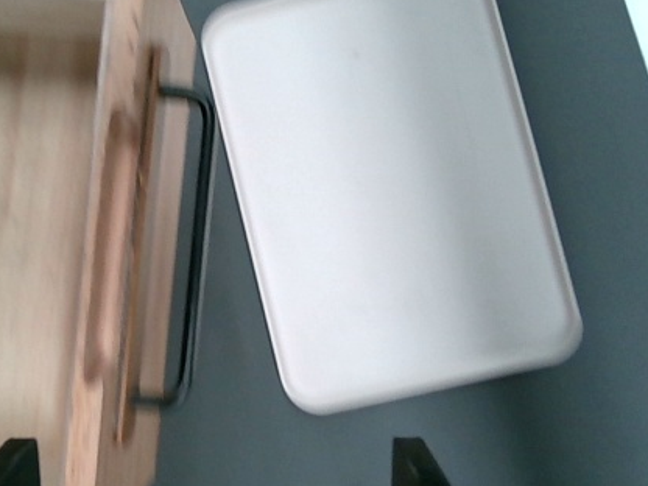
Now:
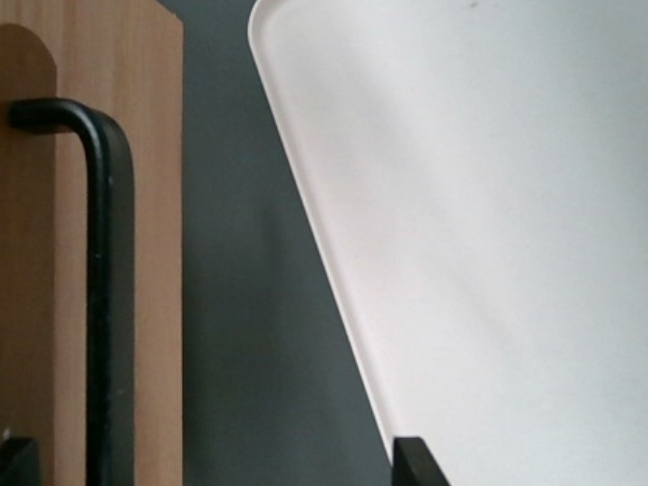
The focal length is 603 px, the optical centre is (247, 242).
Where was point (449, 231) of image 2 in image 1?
[324, 195]
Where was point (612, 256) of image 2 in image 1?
[417, 220]
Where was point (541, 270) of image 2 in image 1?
[376, 225]
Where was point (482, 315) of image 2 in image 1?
[338, 251]
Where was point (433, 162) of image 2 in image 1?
[319, 150]
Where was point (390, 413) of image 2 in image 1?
[274, 312]
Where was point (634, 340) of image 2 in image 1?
[423, 272]
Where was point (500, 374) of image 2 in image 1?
[346, 289]
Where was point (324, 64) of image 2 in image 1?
[254, 73]
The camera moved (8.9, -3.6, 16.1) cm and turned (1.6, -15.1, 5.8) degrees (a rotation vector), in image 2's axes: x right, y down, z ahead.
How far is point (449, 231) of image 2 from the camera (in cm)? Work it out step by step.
Same point in image 1: (324, 195)
Lens distortion: small
With the camera's turn undone = (324, 195) rotated by (-1.6, 15.1, -5.8) degrees = (490, 193)
Parallax in x = 490 - 449 = 41 px
Pixels from centre = 490 - 247 = 243 px
Depth = (focal length * move right - pixels from centre * move ahead) / parallax = (603 * 8.9 - 243 * 16.1) / 41 = (5366.7 - 3912.3) / 41 = 1454.4 / 41 = 35.5 cm
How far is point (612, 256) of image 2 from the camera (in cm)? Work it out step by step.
Same point in image 1: (417, 220)
Lens distortion: small
With the camera's turn undone = (417, 220) rotated by (-1.6, 15.1, -5.8) degrees = (604, 207)
Parallax in y = 207 - 256 = -49 px
Pixels from centre = 207 - 242 = -35 px
Depth = (focal length * move down - pixels from centre * move ahead) / parallax = (603 * (-3.6) - (-35) * 16.1) / (-49) = (-2170.8 - (-563.5)) / (-49) = -1607.3 / (-49) = 32.8 cm
